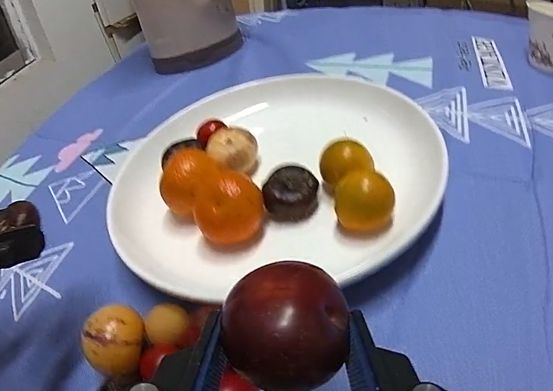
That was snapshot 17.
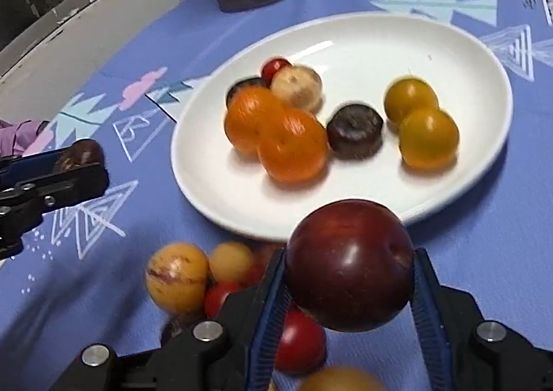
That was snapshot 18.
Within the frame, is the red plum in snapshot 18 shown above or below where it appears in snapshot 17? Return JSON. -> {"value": "above"}
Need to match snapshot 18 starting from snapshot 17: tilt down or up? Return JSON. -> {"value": "down"}
